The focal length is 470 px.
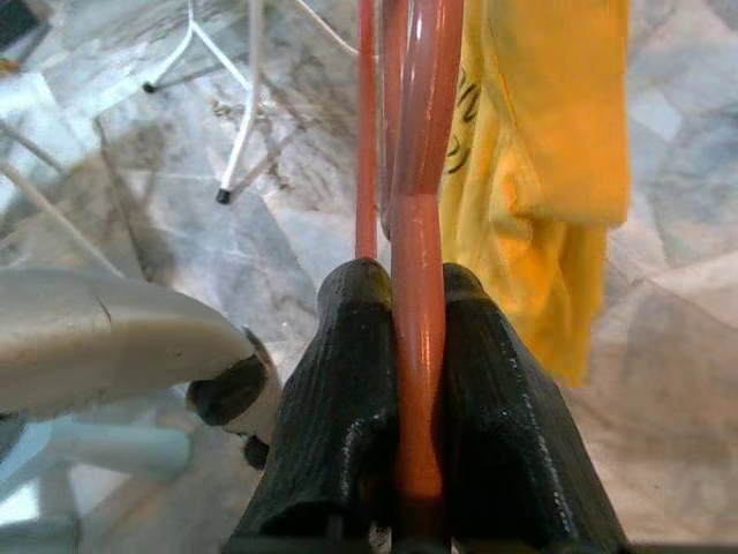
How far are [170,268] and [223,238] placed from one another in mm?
131

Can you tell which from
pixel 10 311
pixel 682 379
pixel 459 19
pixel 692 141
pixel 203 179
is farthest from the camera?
pixel 203 179

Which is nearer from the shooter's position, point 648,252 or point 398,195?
point 398,195

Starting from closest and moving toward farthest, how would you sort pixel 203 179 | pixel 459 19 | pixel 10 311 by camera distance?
1. pixel 459 19
2. pixel 10 311
3. pixel 203 179

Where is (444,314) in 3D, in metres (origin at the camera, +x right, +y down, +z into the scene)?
(0.011, 0.006, 0.070)

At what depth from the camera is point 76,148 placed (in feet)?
4.07

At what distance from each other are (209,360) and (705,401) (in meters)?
0.76

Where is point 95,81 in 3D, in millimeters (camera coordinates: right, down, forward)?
(-803, -554, 1355)

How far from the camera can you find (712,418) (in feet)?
2.38

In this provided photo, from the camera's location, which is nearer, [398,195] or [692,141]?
[398,195]

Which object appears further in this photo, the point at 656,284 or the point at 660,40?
the point at 660,40

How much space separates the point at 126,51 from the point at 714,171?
154.9cm

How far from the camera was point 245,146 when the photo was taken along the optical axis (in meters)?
1.05

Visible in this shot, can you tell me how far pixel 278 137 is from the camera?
113.1 cm

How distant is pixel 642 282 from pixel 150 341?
82.1cm

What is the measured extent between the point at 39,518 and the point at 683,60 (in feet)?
5.08

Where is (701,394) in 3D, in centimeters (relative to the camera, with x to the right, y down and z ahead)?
(52.7, 19.5, 74.7)

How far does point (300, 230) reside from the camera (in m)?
1.01

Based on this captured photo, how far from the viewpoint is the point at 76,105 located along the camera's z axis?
1322 mm

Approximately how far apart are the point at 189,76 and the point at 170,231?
500mm

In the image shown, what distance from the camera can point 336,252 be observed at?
0.97 metres

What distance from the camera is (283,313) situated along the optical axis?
0.93m

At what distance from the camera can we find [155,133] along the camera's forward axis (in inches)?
47.92
